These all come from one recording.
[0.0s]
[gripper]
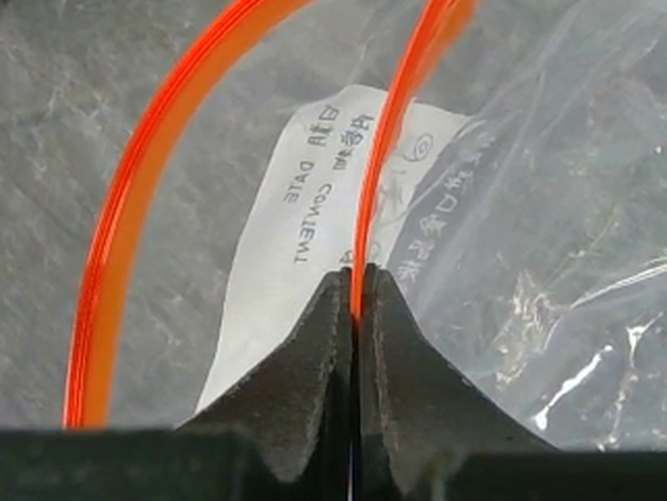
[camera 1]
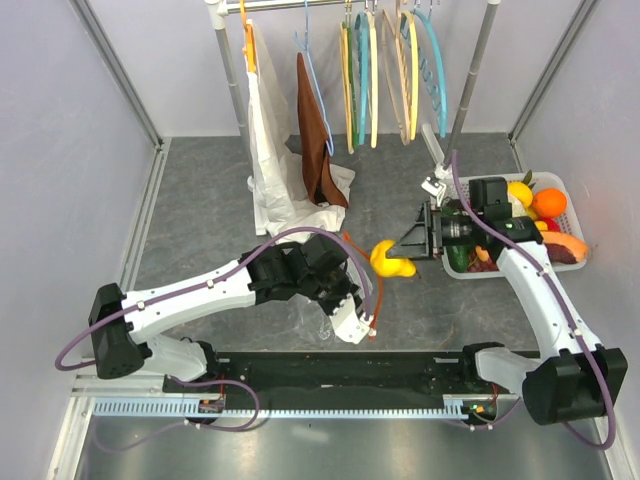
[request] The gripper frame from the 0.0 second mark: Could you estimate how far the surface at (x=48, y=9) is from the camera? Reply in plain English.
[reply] The camera is 445mm from the surface at (x=48, y=9).
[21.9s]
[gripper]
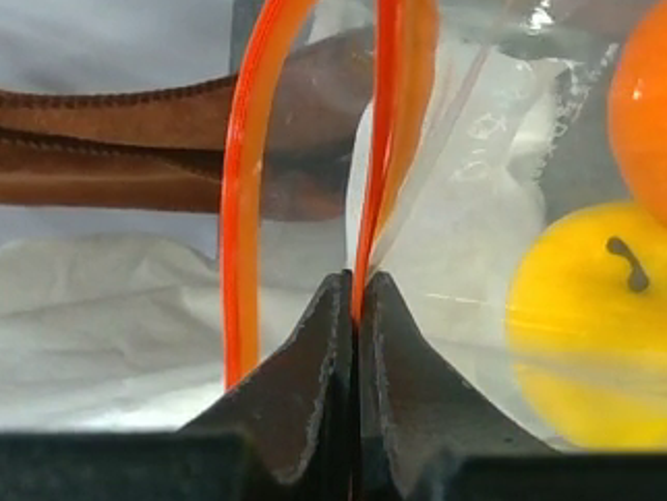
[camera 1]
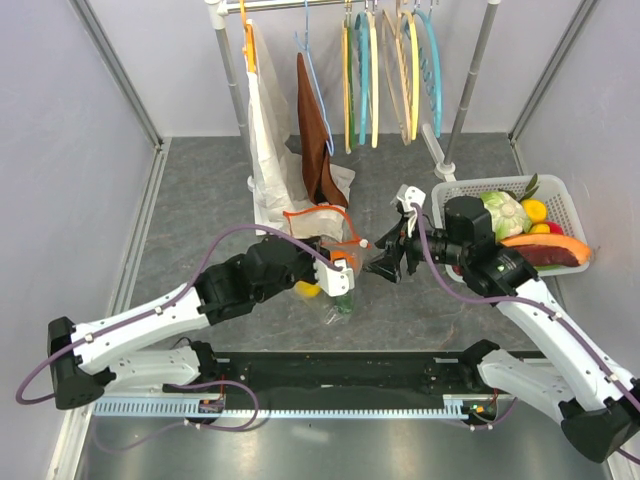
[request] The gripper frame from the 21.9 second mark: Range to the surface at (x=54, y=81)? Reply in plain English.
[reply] Approximately 645mm.
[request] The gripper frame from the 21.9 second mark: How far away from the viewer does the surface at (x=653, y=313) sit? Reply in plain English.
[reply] Depth: 231mm.
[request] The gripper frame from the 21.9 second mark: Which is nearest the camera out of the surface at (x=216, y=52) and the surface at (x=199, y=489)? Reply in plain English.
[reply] The surface at (x=199, y=489) is closer to the camera.
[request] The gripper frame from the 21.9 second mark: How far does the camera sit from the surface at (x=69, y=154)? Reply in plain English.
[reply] Maybe 319mm.
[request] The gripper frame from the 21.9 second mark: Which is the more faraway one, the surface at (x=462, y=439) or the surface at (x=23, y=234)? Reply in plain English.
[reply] I think the surface at (x=23, y=234).
